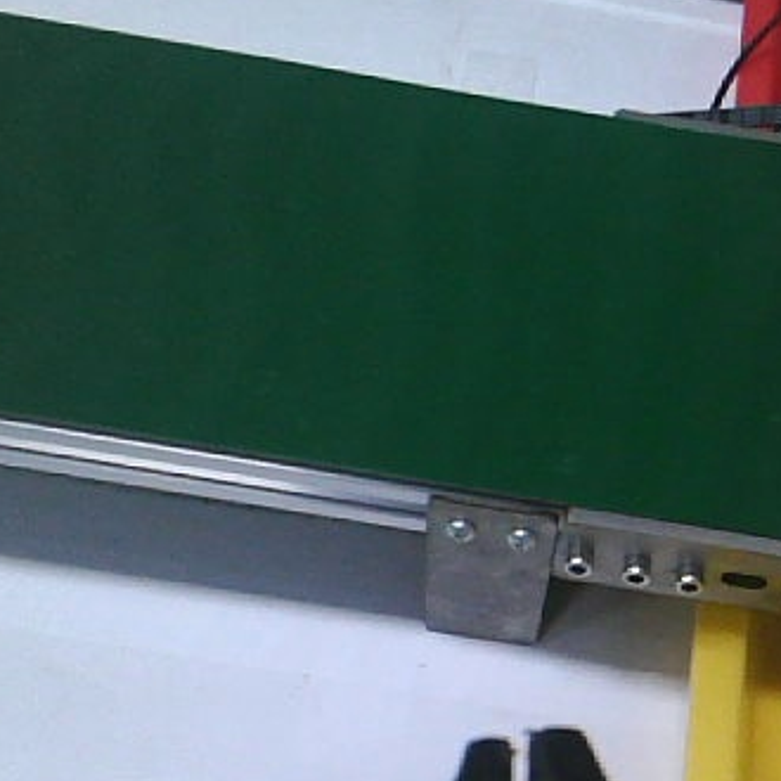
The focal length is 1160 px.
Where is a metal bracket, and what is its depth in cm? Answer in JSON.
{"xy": [486, 547], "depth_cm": 29.9}
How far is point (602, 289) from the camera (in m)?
0.328
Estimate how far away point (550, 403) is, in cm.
30.4
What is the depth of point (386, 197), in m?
0.339
